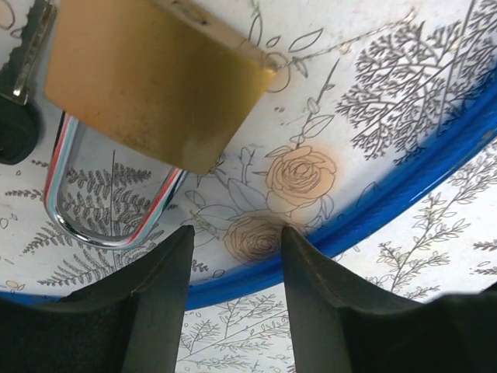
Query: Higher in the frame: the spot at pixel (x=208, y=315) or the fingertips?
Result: the fingertips
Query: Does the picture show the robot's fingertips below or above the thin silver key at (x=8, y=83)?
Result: below
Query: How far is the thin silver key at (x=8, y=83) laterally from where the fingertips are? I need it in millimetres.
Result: 73 mm left
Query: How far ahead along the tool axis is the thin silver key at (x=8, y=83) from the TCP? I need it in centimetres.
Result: 1.3 cm
